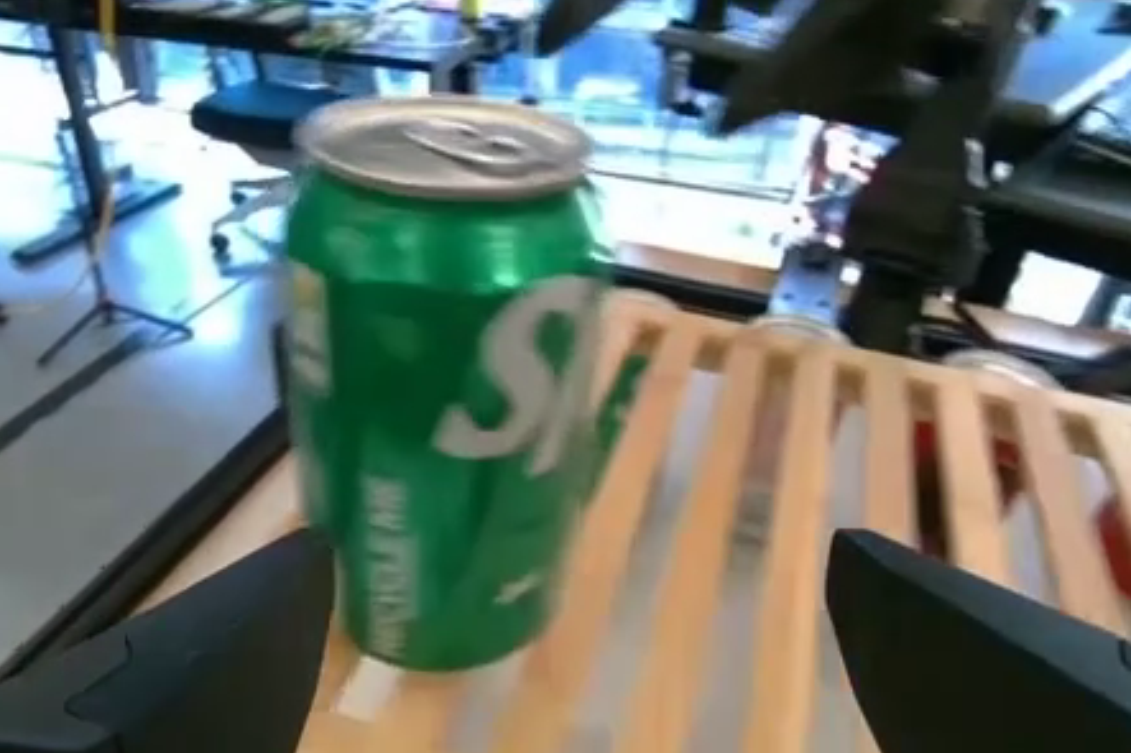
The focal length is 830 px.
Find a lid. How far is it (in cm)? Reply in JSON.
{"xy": [412, 146], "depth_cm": 15.0}
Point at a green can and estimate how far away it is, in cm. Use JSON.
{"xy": [448, 241], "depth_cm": 14.1}
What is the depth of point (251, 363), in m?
2.233
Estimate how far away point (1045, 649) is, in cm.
6.9
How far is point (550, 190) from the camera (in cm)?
14.7
